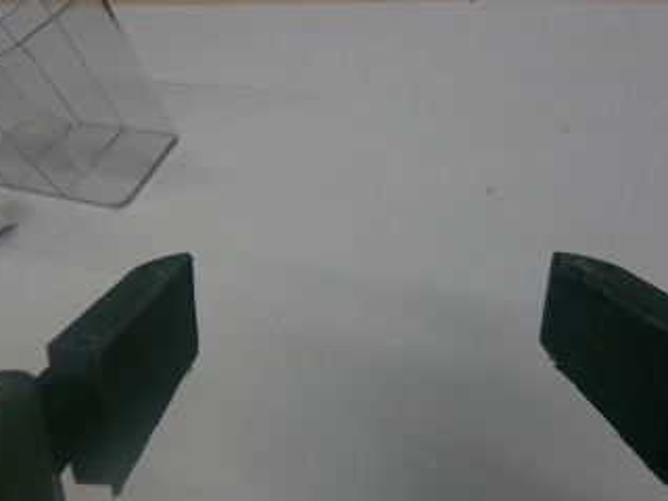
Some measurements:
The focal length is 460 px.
**Question:** Is point (598, 94) or is point (497, 255) the farther one from the camera?
**Answer:** Point (598, 94).

**Question:** Measure the straight-line distance from point (57, 65) to point (111, 216).
**Answer:** 75 mm.

**Question:** Between point (111, 216) and point (276, 97), what's closest to the camera?
**Answer:** Point (111, 216).

**Question:** Looking at this photo, what's the depth of point (57, 65)?
**Answer:** 180 mm.

